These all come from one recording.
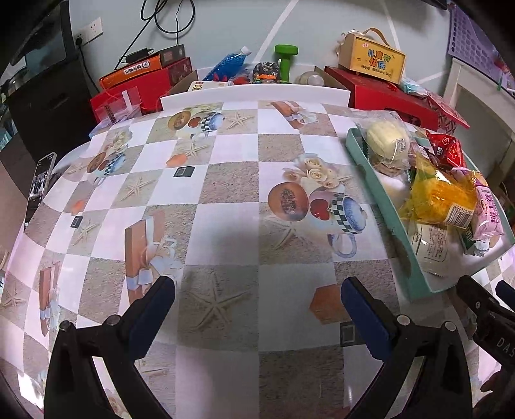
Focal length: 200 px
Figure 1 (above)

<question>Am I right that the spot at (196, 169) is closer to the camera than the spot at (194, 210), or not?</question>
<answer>no</answer>
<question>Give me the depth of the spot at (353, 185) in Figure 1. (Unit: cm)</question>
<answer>~20.7 centimeters</answer>
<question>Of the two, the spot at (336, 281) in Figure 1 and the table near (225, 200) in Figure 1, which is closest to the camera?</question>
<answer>the spot at (336, 281) in Figure 1</answer>
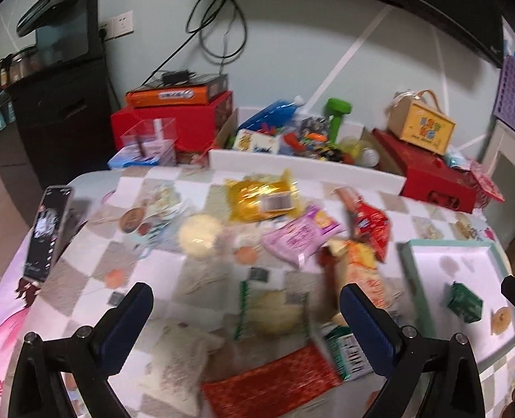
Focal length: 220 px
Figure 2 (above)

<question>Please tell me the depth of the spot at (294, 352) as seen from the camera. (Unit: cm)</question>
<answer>~17.9 centimeters</answer>
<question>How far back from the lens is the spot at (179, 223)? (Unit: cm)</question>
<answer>~30.3 centimeters</answer>
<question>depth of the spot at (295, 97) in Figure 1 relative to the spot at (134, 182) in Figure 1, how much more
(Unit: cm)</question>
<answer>~11.1 centimeters</answer>
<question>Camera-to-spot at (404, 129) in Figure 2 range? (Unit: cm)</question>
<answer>~50.9 centimeters</answer>
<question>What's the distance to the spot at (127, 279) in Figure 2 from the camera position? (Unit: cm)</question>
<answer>~22.8 centimeters</answer>
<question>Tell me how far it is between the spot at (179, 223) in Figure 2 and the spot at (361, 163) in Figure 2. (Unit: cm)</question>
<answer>~42.0 centimeters</answer>
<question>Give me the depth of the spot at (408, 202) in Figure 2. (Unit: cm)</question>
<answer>~37.2 centimeters</answer>
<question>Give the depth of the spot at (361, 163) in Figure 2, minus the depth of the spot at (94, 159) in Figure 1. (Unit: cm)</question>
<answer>21.3 centimeters</answer>
